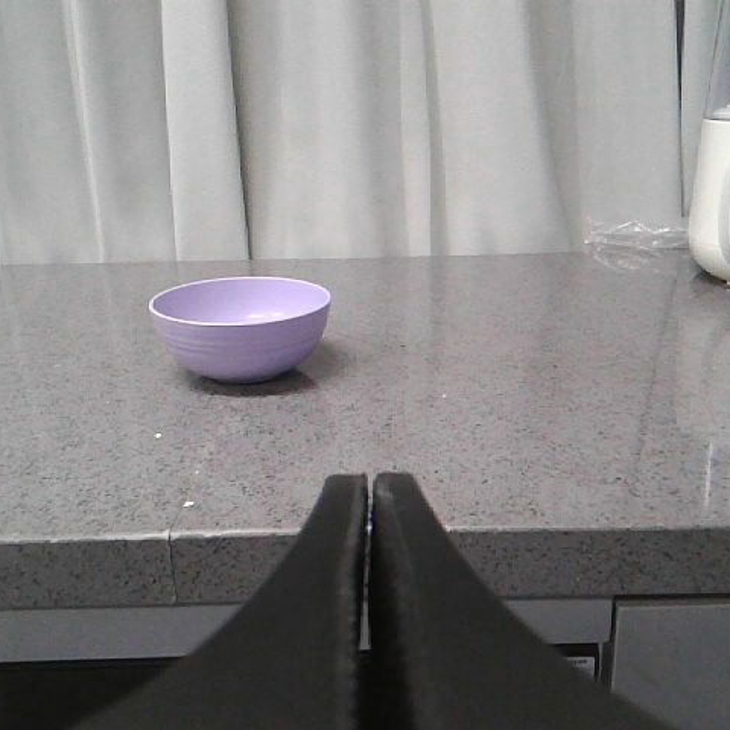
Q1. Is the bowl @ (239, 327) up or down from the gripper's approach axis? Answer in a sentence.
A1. In the gripper frame, the vertical direction toward the bowl @ (239, 327) is down.

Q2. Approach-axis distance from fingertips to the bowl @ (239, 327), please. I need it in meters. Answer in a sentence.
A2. The remaining forward travel before the fingers are even with the bowl @ (239, 327) is 0.371m.

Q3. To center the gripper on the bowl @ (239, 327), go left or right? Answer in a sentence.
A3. Relative to the end effector, the bowl @ (239, 327) falls on the left.

